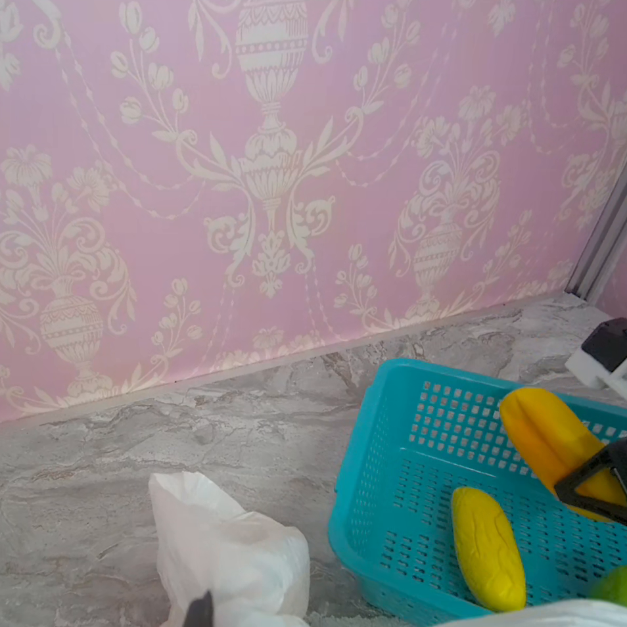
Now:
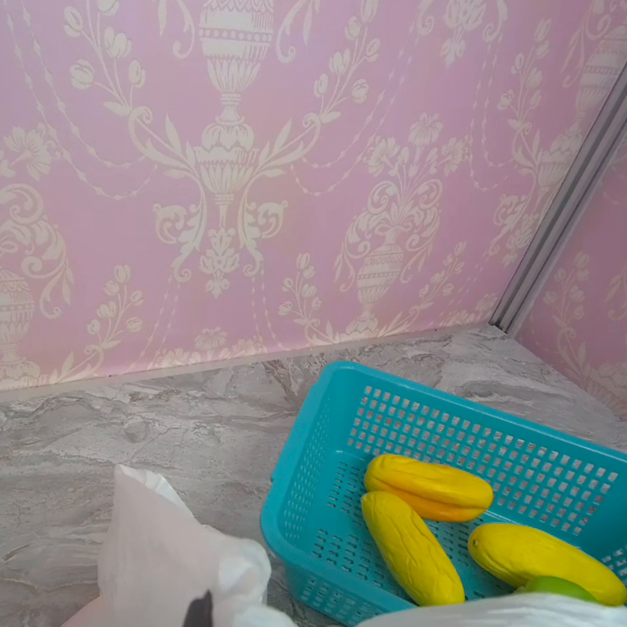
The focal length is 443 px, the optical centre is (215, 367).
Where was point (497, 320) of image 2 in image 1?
[574, 287]
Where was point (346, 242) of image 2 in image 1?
[399, 228]
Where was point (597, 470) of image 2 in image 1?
out of view
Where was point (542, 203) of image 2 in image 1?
[618, 157]
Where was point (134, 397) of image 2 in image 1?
[199, 401]
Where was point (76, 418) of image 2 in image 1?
[148, 425]
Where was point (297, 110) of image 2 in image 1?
[338, 107]
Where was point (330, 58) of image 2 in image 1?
[368, 49]
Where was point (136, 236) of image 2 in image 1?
[190, 250]
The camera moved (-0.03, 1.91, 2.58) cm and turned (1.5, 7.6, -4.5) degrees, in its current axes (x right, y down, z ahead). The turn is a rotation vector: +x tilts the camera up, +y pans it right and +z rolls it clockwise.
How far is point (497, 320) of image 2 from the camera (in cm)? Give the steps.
In image 1: (574, 287)
Lens distortion: small
Corrected for the turn = (574, 287) rotated by (-1.5, -7.6, 4.5) degrees = (489, 329)
Parallax in y = 329 - 320 = 9 px, too small to triangulate
Estimated depth ≈ 89.0 cm
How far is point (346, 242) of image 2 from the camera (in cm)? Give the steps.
In image 1: (399, 228)
Lens distortion: small, but non-square pixels can throw off triangulation
Estimated depth ≈ 67.3 cm
